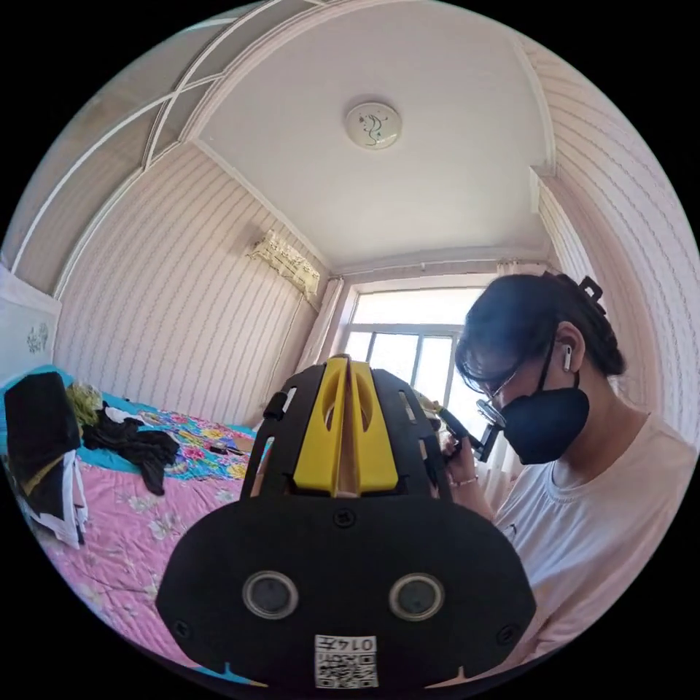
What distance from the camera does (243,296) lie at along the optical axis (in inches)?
96.70

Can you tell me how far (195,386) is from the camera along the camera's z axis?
200.2 centimetres

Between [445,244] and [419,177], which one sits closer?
[419,177]

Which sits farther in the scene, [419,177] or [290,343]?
[290,343]

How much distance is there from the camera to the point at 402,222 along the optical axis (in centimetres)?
241.3

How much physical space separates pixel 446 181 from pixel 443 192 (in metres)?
0.15

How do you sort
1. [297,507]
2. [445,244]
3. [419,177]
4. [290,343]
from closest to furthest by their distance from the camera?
[297,507], [419,177], [445,244], [290,343]

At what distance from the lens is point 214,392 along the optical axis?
220.6 cm

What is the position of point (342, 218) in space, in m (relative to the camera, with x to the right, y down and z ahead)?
(-0.169, -2.033, 2.609)

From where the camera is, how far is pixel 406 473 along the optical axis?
0.204 ft

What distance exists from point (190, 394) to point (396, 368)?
267.5cm

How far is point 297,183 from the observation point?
2.10 m

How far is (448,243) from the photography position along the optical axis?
2.50 m

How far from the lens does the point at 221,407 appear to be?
228.3 cm

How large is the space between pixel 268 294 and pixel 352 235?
158.7 centimetres

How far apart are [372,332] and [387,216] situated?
176.1 centimetres

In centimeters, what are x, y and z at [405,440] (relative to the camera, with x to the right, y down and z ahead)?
(2.0, 3.2, 7.3)

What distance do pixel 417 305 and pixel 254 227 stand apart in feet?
9.06

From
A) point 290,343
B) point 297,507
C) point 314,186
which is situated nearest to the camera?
point 297,507

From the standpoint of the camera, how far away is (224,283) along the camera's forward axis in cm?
221.6

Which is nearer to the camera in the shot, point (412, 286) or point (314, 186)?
point (314, 186)

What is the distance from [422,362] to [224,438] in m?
2.57

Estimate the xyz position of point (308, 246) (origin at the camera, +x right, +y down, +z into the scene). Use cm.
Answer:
(-82.0, -198.3, 330.8)
